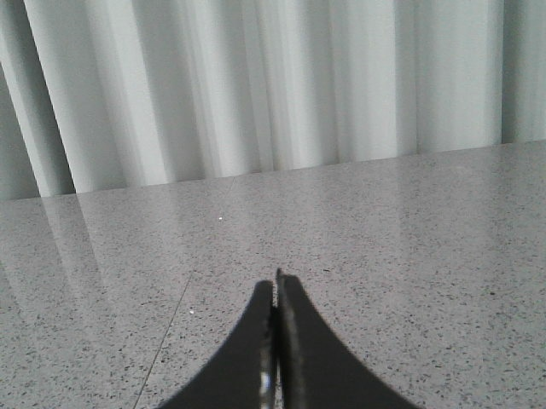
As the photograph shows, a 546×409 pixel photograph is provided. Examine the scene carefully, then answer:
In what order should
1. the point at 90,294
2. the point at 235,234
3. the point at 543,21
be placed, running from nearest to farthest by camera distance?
the point at 90,294 → the point at 235,234 → the point at 543,21

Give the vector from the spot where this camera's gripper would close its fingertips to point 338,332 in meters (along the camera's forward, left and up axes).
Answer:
(0.167, -0.043, -0.061)

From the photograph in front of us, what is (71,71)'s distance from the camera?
0.676 meters

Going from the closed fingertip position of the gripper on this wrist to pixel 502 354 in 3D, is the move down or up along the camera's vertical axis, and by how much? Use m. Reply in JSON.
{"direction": "down", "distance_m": 0.062}

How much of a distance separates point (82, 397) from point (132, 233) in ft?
0.886

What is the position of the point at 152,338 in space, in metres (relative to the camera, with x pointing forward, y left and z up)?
(0.303, 0.085, -0.103)

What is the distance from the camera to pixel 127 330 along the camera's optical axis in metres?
0.317

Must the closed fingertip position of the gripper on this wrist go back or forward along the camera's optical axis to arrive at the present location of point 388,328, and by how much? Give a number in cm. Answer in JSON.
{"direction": "forward", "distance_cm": 16.5}

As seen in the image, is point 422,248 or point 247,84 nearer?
point 422,248

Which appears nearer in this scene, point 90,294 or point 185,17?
point 90,294

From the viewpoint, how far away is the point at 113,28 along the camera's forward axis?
2.116 feet

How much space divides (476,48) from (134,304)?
0.605 m

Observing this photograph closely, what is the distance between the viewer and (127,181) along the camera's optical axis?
0.752 metres

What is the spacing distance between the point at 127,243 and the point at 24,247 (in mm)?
138

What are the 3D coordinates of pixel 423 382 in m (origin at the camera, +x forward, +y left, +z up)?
(0.235, -0.085, -0.104)

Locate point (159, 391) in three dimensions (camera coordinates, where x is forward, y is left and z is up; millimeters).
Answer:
(253, 66, -118)

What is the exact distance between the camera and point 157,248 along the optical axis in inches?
17.92

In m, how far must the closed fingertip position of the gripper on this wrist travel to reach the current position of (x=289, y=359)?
0.036

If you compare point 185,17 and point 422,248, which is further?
point 185,17

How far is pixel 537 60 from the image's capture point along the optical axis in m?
0.652

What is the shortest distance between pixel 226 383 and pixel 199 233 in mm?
422

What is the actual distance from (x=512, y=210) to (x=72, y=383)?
0.425 m

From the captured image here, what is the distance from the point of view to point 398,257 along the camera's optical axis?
370mm

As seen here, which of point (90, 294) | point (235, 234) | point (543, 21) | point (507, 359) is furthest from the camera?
point (543, 21)

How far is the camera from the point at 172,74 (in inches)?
26.84

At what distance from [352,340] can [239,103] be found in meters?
0.480

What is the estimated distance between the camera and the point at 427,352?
256mm
